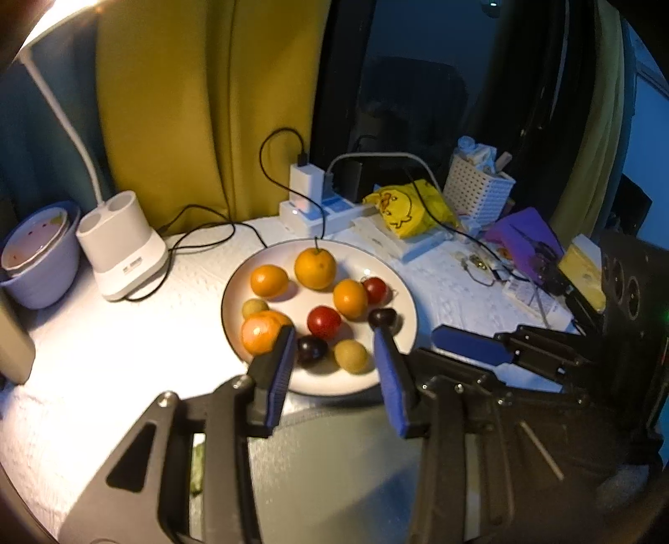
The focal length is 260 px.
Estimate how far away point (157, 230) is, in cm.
27.8
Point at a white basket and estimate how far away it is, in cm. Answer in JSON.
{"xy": [479, 195], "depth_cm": 36.4}
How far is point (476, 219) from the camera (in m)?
0.396
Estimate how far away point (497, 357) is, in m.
0.136
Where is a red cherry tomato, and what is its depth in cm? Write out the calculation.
Pixel: (324, 322)
Edges: (308, 314), (338, 328)
Span in pixels = √((338 − 308)² + (328 − 314)²) = 33 px
True span ≈ 2.8 cm
Depth = focal length × true span / span in pixels = 260 × 2.8 / 33 = 22.1 cm
